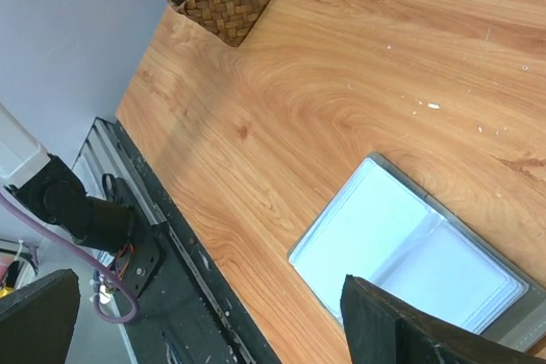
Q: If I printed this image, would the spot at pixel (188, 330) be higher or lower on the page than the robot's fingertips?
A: lower
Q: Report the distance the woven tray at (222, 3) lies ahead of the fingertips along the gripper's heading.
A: ~387 millimeters
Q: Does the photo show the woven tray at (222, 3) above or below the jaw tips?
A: above
